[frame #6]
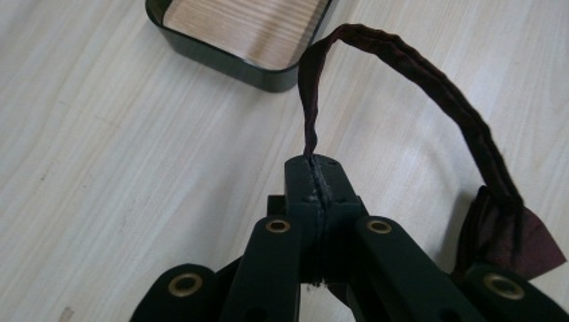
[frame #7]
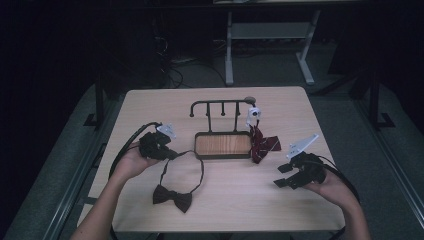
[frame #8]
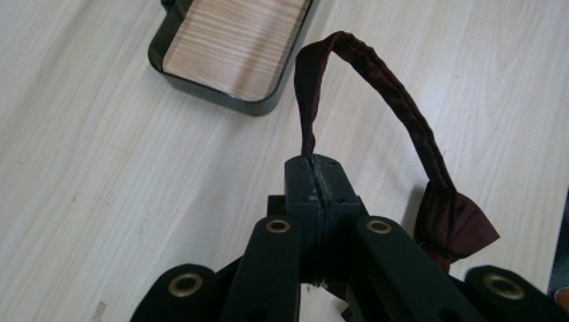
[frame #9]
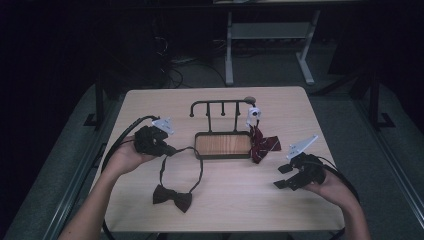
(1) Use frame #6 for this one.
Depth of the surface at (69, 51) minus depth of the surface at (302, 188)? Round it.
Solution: 4 inches.
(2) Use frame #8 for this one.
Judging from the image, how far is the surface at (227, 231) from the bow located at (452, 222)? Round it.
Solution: 6 inches.
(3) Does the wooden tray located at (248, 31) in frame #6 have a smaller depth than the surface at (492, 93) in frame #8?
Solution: Yes.
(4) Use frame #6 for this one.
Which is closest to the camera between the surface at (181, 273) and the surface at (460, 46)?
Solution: The surface at (181, 273).
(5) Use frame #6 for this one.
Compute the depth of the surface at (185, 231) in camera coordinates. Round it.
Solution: 7 inches.
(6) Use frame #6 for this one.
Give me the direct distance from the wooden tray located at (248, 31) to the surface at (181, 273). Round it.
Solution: 6 inches.
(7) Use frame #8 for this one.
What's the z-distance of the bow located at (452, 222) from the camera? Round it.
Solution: 8 inches.
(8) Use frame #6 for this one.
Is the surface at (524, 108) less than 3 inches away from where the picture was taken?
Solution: No.
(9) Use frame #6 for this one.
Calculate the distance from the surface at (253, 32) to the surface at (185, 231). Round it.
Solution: 5 inches.
